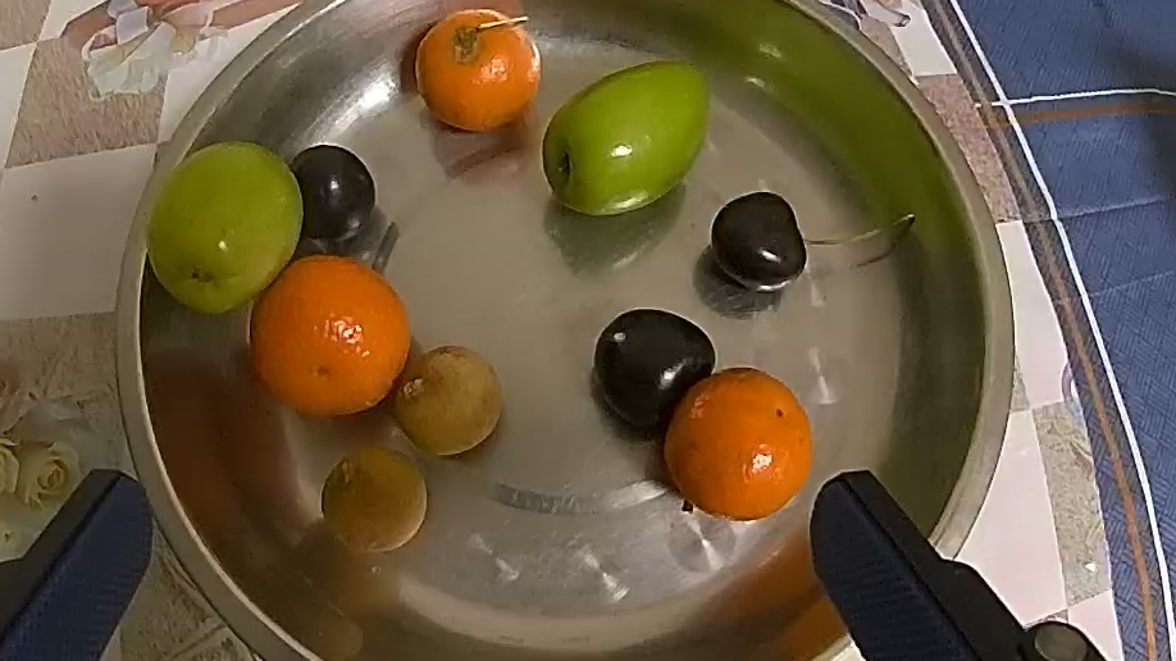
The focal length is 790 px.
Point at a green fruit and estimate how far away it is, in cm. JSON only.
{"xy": [624, 138], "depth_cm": 20.3}
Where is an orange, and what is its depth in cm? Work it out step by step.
Position in the image: (326, 323)
Edges: (273, 281), (386, 394)
Apparent size = √((386 − 273)² + (394 − 281)²) = 160 px
True size ≈ 3.9 cm
Depth = focal length × true size / apparent size = 790 × 3.9 / 160 = 19.3 cm
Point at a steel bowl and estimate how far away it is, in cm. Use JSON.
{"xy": [560, 618], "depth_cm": 18.2}
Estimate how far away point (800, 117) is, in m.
0.23
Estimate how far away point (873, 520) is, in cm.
8.7
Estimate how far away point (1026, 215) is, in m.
0.22
